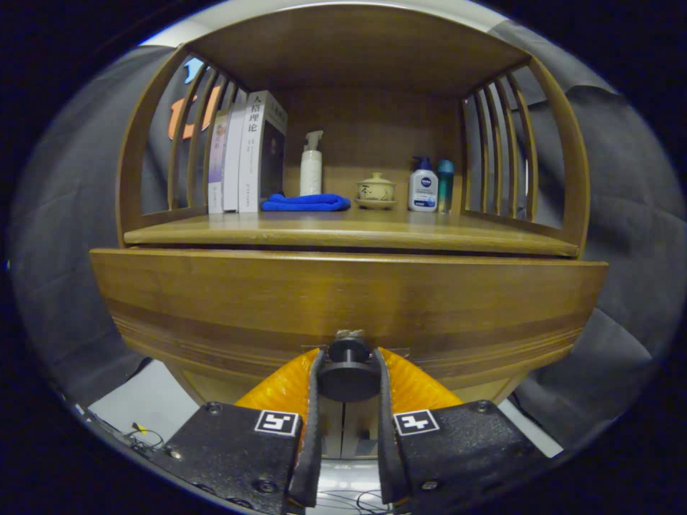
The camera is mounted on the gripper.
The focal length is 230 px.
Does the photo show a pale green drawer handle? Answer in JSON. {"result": false}
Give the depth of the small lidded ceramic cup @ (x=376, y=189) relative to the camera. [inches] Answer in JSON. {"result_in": 16.2}
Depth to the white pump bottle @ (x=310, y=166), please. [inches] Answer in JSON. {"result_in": 17.0}
